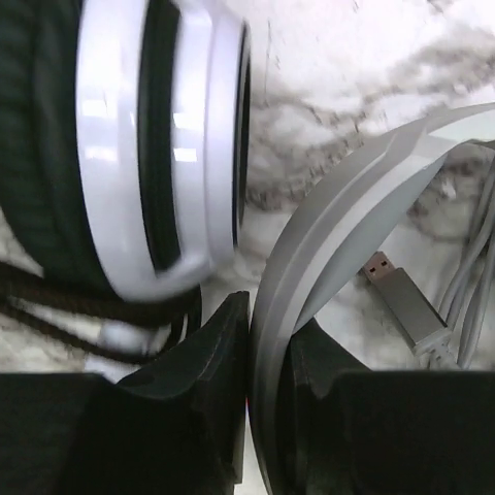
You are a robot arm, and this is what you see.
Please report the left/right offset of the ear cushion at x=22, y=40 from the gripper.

Left: 41 mm

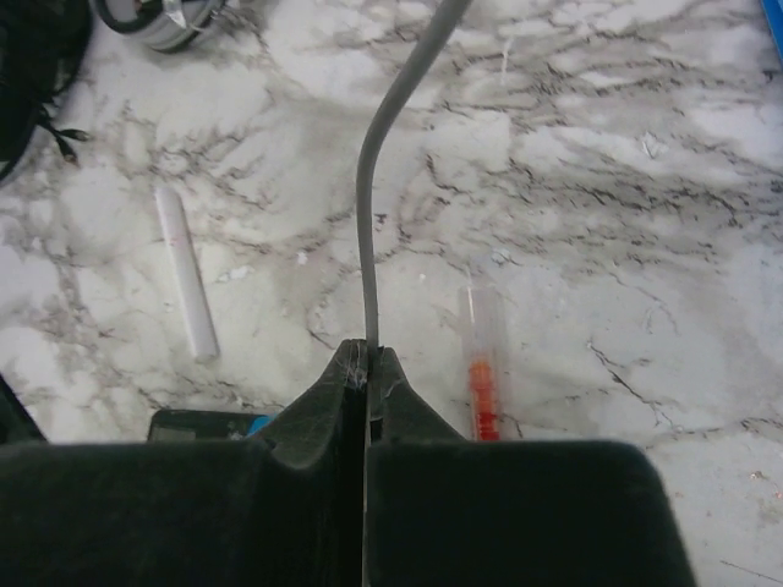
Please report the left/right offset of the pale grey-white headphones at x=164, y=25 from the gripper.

Left: 146 mm

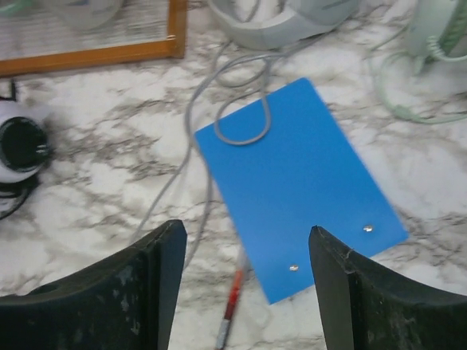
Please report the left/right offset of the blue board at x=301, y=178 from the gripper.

Right: 57 mm

